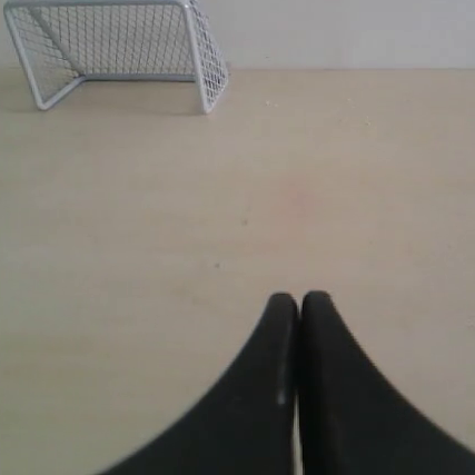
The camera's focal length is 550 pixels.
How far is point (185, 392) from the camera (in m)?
0.312
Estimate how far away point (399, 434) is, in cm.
6.8
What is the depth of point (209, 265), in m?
0.395
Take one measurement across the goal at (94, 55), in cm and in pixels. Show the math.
Physical size ≈ 21.4 cm
Edges: (18, 57), (220, 52)
Size in the image = √((220 - 18)² + (57 - 52)²) = 202 px
